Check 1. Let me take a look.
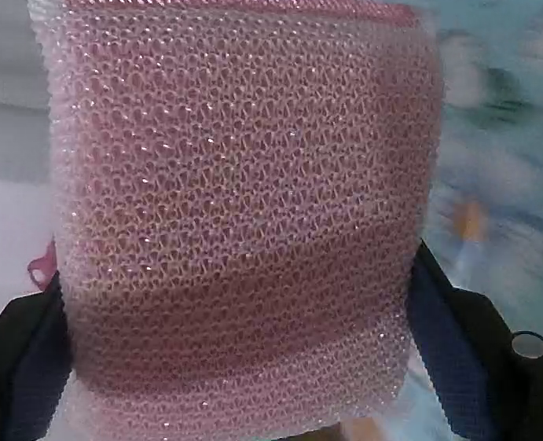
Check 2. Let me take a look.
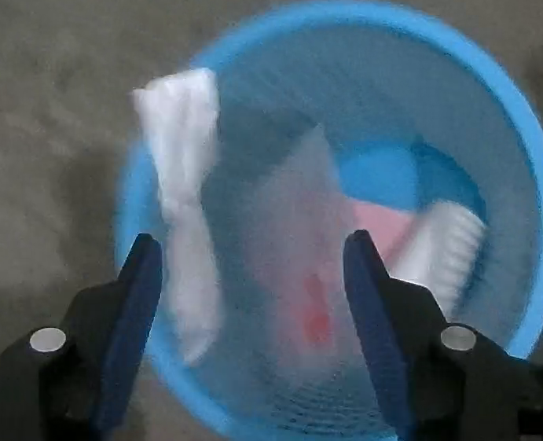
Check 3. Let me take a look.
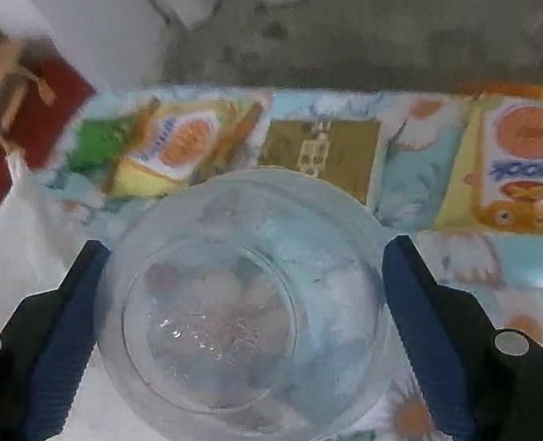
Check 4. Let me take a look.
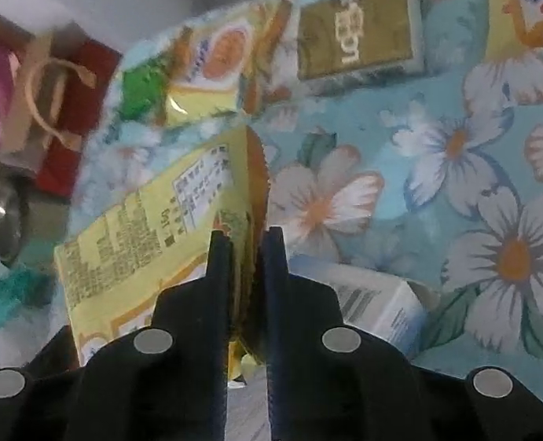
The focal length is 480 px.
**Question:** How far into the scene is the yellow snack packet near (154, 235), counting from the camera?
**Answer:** roughly 14.9 centimeters

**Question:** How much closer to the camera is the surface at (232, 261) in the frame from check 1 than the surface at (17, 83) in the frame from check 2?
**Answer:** 67.7 centimeters

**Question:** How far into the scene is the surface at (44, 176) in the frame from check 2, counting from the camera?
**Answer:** roughly 69.8 centimeters

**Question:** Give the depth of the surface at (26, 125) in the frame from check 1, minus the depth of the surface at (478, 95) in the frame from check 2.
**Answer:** 102.8 centimeters

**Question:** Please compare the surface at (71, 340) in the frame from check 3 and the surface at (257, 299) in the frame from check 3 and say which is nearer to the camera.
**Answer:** the surface at (71, 340) in the frame from check 3

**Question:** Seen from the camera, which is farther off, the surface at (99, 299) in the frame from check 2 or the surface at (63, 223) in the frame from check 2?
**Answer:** the surface at (63, 223) in the frame from check 2

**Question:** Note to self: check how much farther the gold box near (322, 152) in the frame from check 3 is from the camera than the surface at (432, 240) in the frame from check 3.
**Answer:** roughly 5.0 centimeters

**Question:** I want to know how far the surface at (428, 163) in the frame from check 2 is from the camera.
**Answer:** roughly 40.4 centimeters

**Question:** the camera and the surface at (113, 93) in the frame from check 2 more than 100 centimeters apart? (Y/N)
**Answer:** N

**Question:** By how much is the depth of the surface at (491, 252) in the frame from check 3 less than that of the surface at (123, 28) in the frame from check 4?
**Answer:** 81.9 centimeters

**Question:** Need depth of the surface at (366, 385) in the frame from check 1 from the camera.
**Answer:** roughly 11.5 centimeters

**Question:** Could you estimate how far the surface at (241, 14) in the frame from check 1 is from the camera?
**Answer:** roughly 8.2 centimeters

